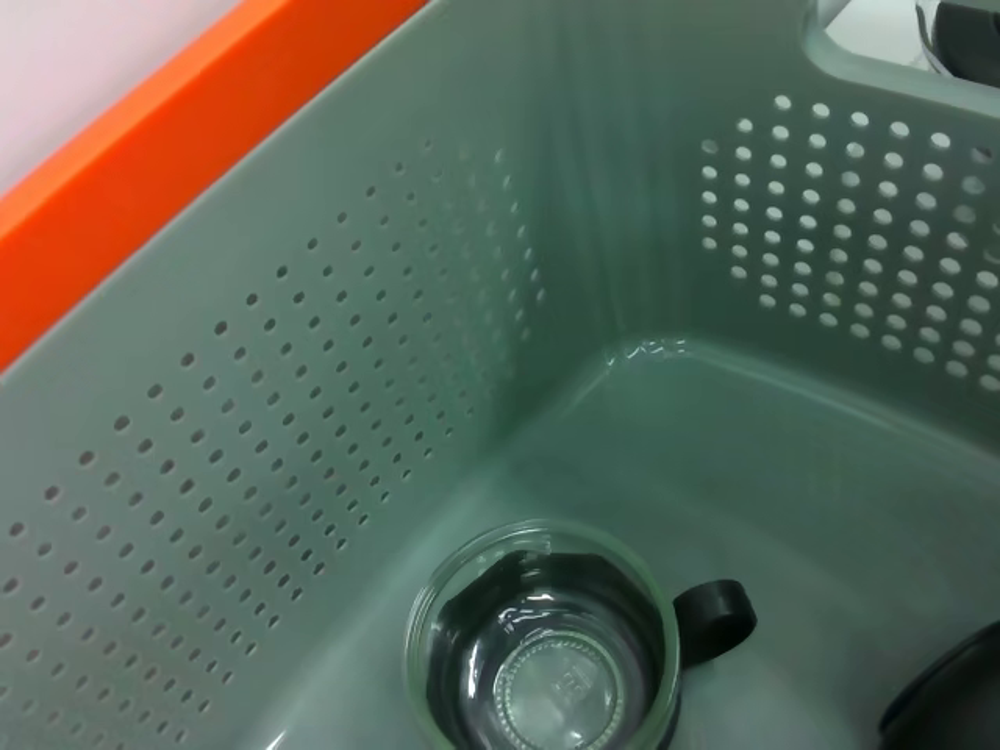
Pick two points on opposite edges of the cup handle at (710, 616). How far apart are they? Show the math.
Actual size ≈ 2.1 cm
Edge pixels: (700, 585), (723, 653)
Size in the image = sqrt((723 - 700)^2 + (653 - 585)^2) = 72 px
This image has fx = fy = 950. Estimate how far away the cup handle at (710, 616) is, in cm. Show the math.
Depth = focal length * actual size / size in the image = 950 * 2.1 / 72 = 27.7 cm
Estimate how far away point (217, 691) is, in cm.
28.0
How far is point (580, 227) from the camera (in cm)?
30.5
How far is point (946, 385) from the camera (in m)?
0.296
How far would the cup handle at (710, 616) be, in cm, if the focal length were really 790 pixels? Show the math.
Depth = focal length * actual size / size in the image = 790 * 2.1 / 72 = 23.0 cm
